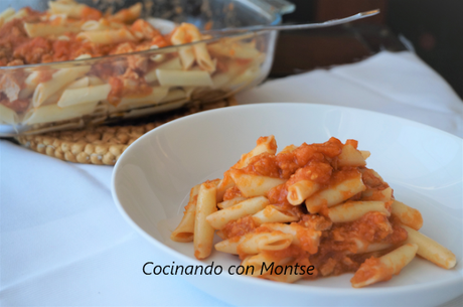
What's the distance to the woven placemat from the camera position in m? Tell me briefly.
Somewhere near 0.514 metres.
